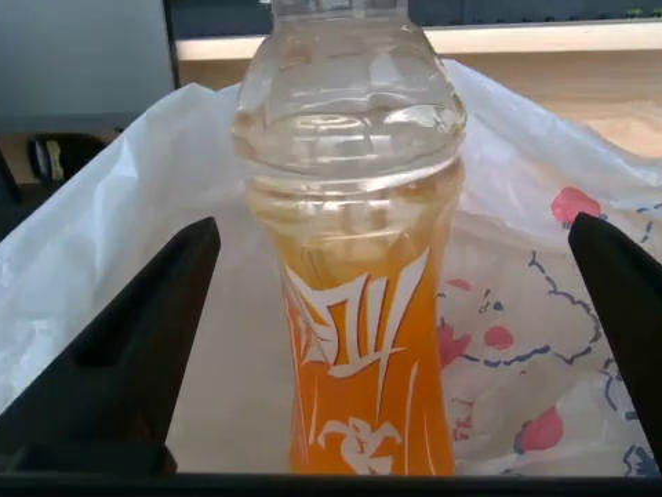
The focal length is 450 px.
Question: How far into the scene is the spot at pixel [58, 60], counting from the camera?
Answer: approx. 0.448 m

Question: distance from camera to the spot at pixel [469, 25]?
Answer: approx. 0.424 m

Question: Which of the spot at pixel [26, 162] or the spot at pixel [603, 122] is the shorter distance from the camera?
Answer: the spot at pixel [603, 122]

